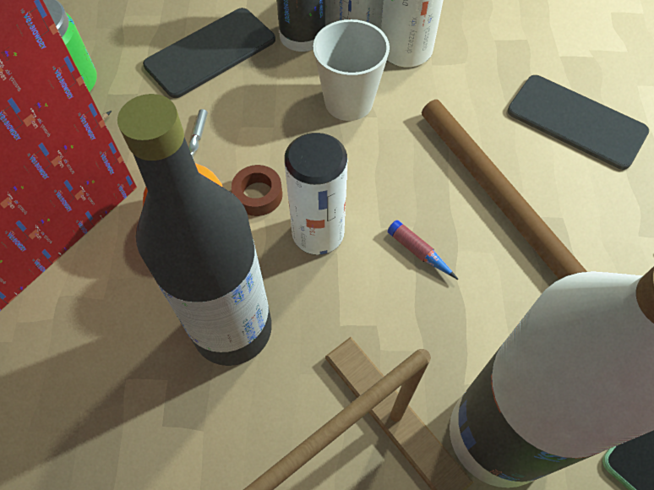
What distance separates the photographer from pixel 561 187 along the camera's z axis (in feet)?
2.108

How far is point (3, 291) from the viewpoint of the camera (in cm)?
56.5

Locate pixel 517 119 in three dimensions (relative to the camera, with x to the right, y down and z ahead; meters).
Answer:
(0.217, -0.143, 0.684)

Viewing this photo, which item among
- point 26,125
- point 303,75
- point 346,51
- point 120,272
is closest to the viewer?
point 26,125

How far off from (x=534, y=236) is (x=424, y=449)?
233 millimetres

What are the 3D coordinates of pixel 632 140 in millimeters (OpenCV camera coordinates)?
(336, -115, 661)

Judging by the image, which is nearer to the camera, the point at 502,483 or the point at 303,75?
the point at 502,483

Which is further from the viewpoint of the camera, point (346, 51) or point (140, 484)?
point (346, 51)

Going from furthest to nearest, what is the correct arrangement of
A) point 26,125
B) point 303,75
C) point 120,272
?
1. point 303,75
2. point 120,272
3. point 26,125

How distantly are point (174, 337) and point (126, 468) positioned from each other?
119mm

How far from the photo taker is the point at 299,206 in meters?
0.528

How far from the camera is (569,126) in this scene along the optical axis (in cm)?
67.1

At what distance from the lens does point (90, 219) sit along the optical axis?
0.609 meters

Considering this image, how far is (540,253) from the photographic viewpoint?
589 mm

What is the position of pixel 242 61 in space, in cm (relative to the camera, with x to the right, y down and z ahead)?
(-10.3, -22.3, 72.7)

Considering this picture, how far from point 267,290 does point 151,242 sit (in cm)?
22.2

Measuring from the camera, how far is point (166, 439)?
1.705ft

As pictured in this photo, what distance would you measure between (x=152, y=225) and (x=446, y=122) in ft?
1.281

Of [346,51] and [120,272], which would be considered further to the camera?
[346,51]

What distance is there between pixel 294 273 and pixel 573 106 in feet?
1.232

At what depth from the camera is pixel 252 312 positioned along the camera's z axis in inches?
18.79

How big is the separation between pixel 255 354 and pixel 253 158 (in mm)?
225

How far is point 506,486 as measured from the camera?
49.3 cm
